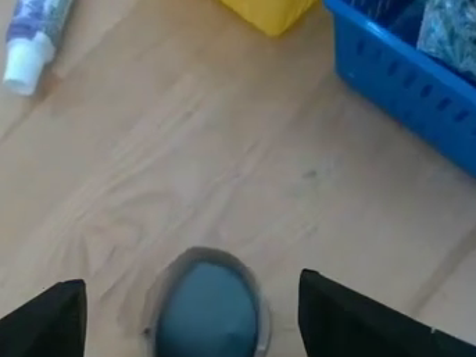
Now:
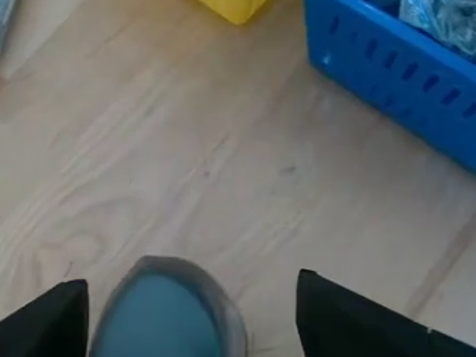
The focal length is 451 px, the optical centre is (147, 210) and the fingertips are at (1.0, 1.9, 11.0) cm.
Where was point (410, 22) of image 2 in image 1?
[426, 51]
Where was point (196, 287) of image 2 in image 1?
[235, 272]
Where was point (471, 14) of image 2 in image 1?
out of view
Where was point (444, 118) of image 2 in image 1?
[455, 134]
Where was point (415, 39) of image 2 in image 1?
[429, 66]
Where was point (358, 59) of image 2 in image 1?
[380, 77]
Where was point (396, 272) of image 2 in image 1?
[403, 270]
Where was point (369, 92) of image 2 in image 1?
[390, 106]
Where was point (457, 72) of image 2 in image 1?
[465, 98]
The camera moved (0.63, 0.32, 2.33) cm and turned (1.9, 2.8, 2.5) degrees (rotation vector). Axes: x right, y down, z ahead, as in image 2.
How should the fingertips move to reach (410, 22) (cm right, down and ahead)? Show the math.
In image 1: (426, 51)
Lens distortion: small
With the camera's turn undone = (426, 51) rotated by (-1.9, -2.8, -2.5) degrees = (387, 61)
Disparity in y = 61 − 22 = 39 px
Pixels from centre = 61 − 210 = -149 px
Depth = (focal length × move down − pixels from centre × move ahead) / disparity = (451 × 0.32 − (-149) × 2.33) / 39 = (144.32 − (-347.17)) / 39 = 491.49 / 39 = 12.6 cm
Right of the camera = (x − centre x) × depth / focal length = (410 − 147) × 12.6 / 451 = 7.3 cm
Down from the camera = (y − centre y) × depth / focal length = (22 − 210) × 12.6 / 451 = -5.3 cm
From the fingertips = (right, down, depth) − fingertips = (7.3, -5.3, 12.6) − (1.0, 1.9, 11.0) = (6.3, -7.2, 1.6) cm
Between the fingers? no
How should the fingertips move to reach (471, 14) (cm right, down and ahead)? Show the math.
In image 1: out of view, so can't triangulate
Depth ≈ 13.4 cm
Right of the camera = (x − centre x) × depth / focal length = (471 − 147) × 13.4 / 451 = 9.6 cm
Down from the camera = (y − centre y) × depth / focal length = (14 − 210) × 13.4 / 451 = -5.8 cm
From the fingertips = (right, down, depth) − fingertips = (9.6, -5.8, 13.4) − (1.0, 1.9, 11.0) = (8.6, -7.7, 2.4) cm
Between the fingers? no
